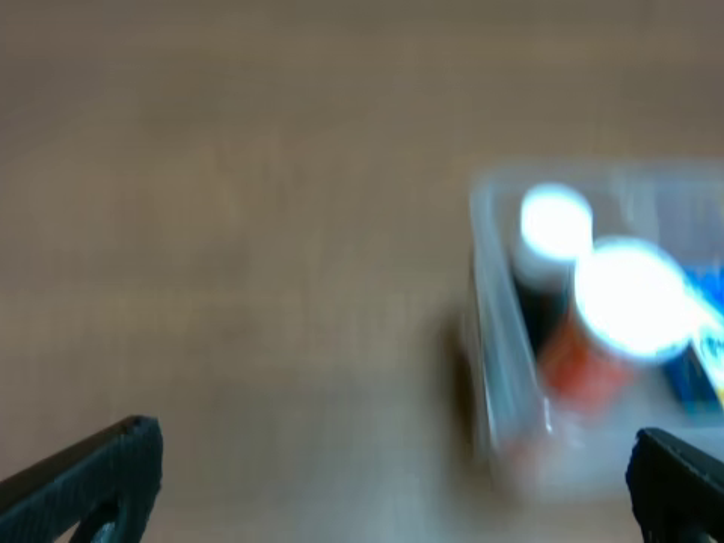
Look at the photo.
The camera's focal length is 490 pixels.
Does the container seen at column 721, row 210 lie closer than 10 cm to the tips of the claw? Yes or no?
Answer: no
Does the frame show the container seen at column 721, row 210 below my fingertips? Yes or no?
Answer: no
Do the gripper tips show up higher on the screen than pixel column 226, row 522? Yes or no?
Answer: yes
